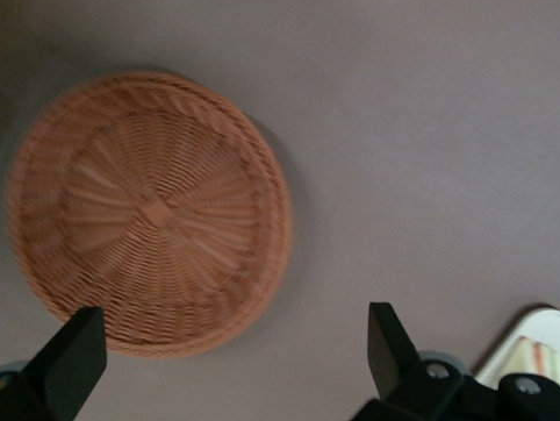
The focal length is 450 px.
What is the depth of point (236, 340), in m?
0.515
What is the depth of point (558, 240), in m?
0.483
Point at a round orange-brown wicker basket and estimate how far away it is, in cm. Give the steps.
Pixel: (150, 205)
Edge pixels: (24, 140), (277, 287)
Size in the image = sqrt((277 - 24)^2 + (287 - 140)^2) = 293 px
True size ≈ 29.2 cm
Depth = focal length * true size / size in the image = 450 * 29.2 / 293 = 44.8 cm
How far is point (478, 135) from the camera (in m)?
0.474
